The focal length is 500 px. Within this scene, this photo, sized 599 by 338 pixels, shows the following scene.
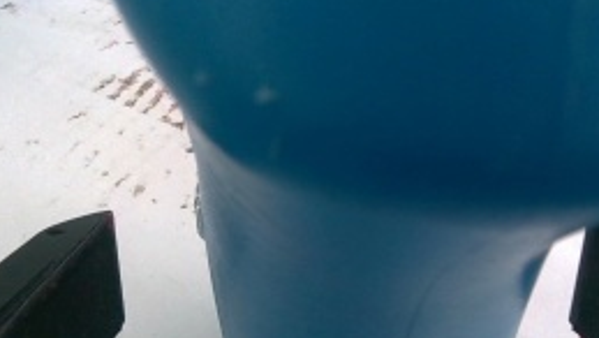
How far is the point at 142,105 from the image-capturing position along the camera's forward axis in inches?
10.01

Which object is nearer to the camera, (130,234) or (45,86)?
(130,234)

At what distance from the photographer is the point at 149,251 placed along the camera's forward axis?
0.19 m

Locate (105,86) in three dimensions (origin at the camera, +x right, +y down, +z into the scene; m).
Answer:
(-0.102, -0.043, 0.265)

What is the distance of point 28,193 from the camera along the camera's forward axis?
214 millimetres

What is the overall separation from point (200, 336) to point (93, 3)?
246 mm

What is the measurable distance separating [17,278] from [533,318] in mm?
163

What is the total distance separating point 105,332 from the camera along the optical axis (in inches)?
3.44

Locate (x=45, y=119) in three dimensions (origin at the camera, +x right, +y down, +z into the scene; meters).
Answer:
(-0.125, -0.024, 0.247)

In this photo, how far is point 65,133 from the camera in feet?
0.79

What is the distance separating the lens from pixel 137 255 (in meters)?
0.19

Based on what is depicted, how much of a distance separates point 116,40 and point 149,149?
9.8cm

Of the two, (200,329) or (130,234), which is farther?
(130,234)

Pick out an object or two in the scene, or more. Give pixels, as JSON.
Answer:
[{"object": "bottle", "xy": [364, 274]}]

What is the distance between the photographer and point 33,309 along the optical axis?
0.07 m

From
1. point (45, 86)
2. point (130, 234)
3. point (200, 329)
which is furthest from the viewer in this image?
point (45, 86)

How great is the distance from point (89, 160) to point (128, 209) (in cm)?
3.7

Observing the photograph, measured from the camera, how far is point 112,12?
1.042ft
